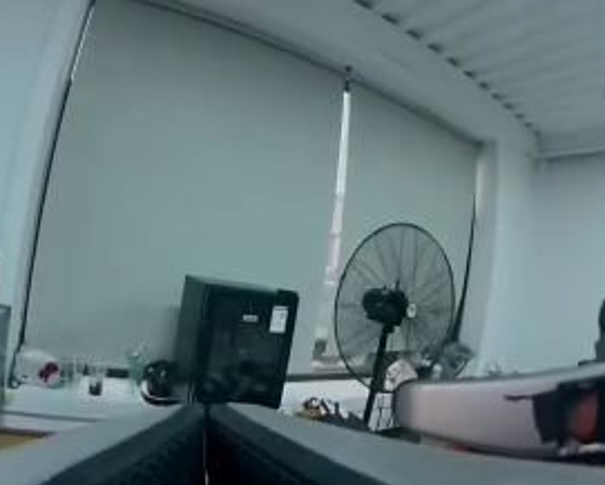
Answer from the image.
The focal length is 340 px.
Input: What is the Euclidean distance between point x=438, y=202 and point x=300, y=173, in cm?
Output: Approx. 148.0 centimetres
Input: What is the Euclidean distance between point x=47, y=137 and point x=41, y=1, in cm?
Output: Approx. 72.9 centimetres
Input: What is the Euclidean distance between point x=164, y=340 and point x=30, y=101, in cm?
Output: Approx. 138.3 centimetres
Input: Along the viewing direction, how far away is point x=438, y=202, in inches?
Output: Approx. 118.2 inches
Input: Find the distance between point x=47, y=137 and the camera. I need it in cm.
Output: Approx. 123.6 centimetres
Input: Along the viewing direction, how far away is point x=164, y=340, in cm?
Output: Approx. 165.5 centimetres
